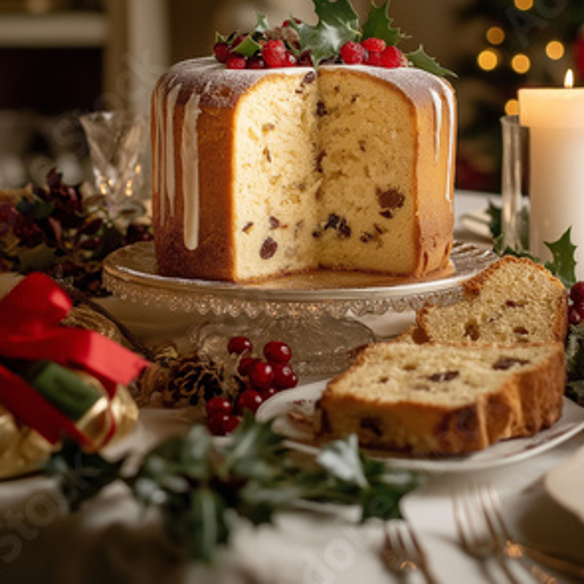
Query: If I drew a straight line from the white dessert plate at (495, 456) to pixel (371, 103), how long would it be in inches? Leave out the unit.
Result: 15
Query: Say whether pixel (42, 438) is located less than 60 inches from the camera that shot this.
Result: Yes
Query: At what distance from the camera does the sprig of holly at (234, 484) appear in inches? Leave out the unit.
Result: 39
